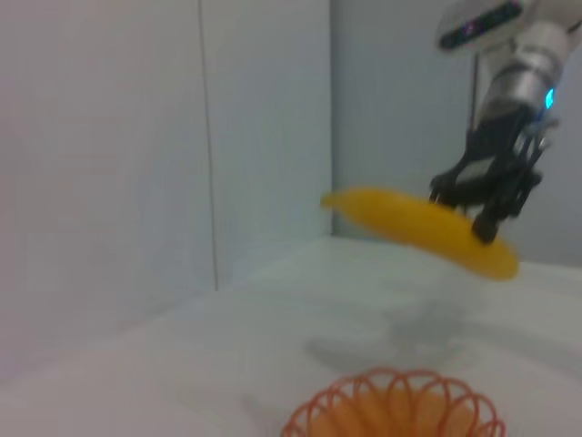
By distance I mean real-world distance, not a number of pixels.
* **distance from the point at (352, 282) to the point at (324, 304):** 10.2 centimetres
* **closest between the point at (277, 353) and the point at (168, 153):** the point at (277, 353)
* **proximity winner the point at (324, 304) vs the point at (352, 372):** the point at (352, 372)
